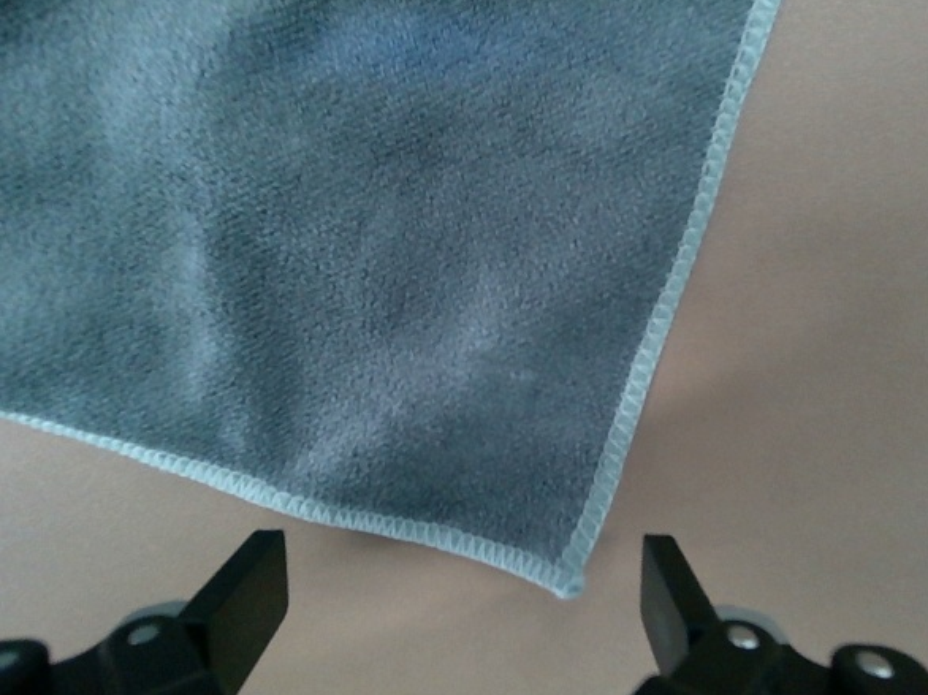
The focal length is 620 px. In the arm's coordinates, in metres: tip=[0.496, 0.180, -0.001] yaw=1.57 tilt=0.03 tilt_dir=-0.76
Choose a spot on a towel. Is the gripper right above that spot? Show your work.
Towel: at (396, 228)
Where the gripper would land: (470, 545)
Error right in the picture: about -0.016 m
Error up in the picture: about 0.085 m
Picture right, in the arm's axes = (cos(yaw), sin(yaw)) = (cos(1.57), sin(1.57)) = (0.001, 1.000)
Picture up, in the arm's axes = (-sin(yaw), cos(yaw)) = (-1.000, 0.001)
Move = error right * picture right + error up * picture up = -0.016 * (0.001, 1.000) + 0.085 * (-1.000, 0.001) = (-0.085, -0.016) m
New position = tip + move = (0.496, 0.180) + (-0.085, -0.016) = (0.411, 0.164) m
Length of the move = sqrt((-0.085)^2 + (-0.016)^2) = 0.086 m
Lined up (within 0.02 m)? 0.086 >= 0.02, so no
